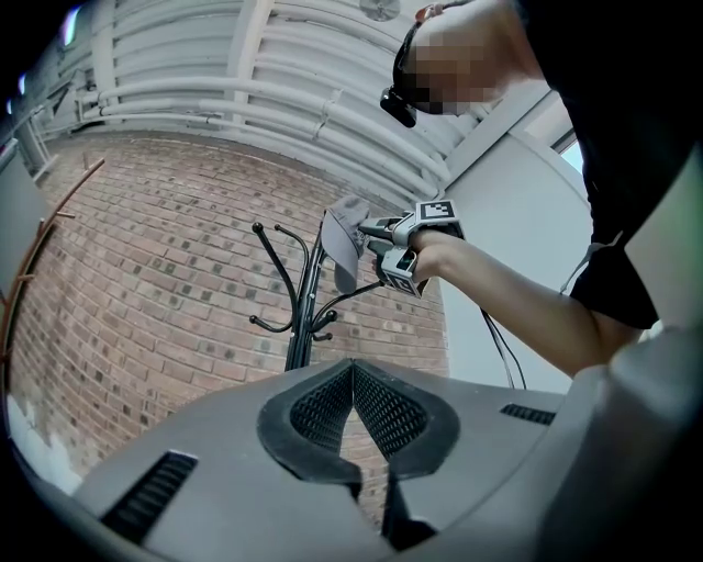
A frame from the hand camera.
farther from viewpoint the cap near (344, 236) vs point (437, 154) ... Point (437, 154)
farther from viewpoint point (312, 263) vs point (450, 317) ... Point (450, 317)
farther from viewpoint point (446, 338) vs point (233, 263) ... Point (446, 338)
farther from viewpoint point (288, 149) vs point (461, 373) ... Point (288, 149)
